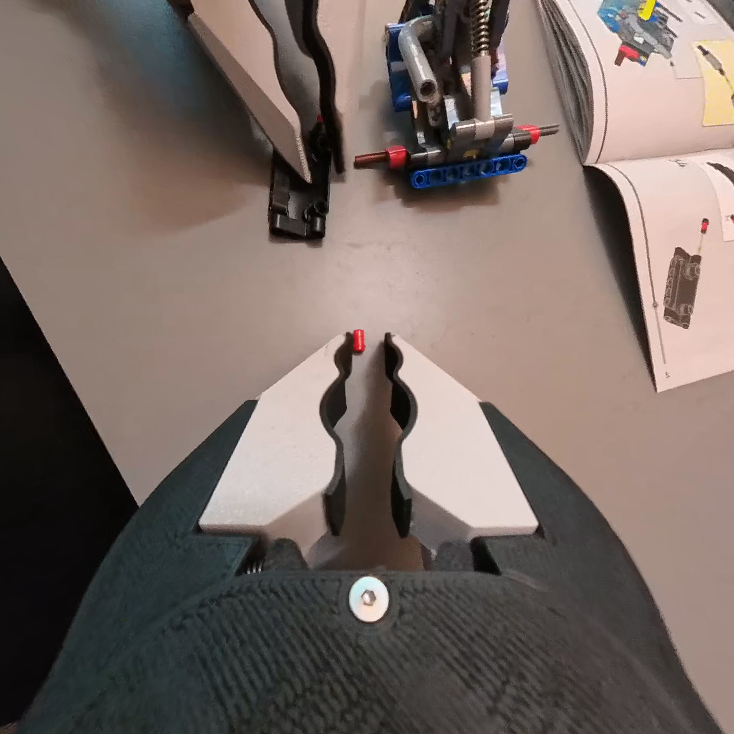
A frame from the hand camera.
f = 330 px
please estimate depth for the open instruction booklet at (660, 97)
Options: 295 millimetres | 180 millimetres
180 millimetres
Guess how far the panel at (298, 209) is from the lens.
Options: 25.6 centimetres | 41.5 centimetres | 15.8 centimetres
15.8 centimetres
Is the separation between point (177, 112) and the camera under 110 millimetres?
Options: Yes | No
No
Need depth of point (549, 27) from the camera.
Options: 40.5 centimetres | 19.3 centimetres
19.3 centimetres
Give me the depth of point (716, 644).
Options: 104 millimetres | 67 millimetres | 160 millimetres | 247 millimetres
160 millimetres
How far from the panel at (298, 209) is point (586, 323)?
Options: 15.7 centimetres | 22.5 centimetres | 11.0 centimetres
15.7 centimetres
